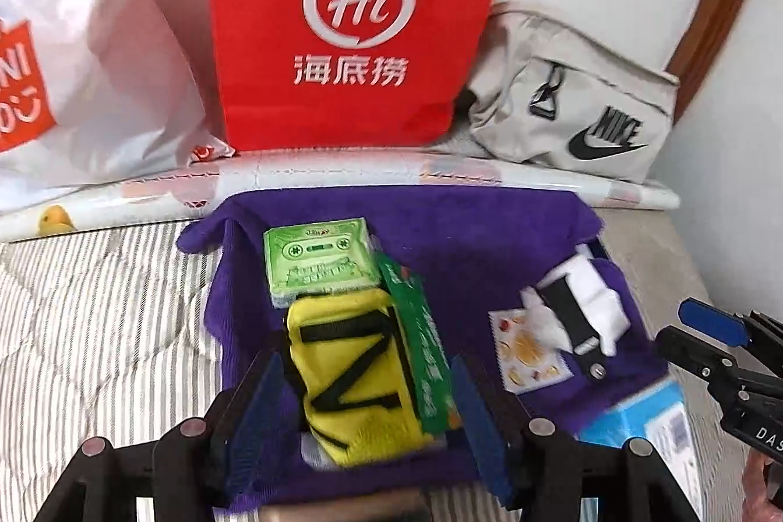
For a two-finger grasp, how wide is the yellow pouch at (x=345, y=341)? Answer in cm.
Somewhere near 6.1 cm.
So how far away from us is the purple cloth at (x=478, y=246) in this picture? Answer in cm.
Its depth is about 29.5 cm.
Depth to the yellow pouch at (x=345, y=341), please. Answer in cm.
The yellow pouch at (x=345, y=341) sits about 20.9 cm away.
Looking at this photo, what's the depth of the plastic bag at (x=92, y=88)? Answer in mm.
Its depth is about 165 mm.
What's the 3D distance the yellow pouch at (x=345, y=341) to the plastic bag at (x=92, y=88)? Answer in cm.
About 24.0 cm apart.
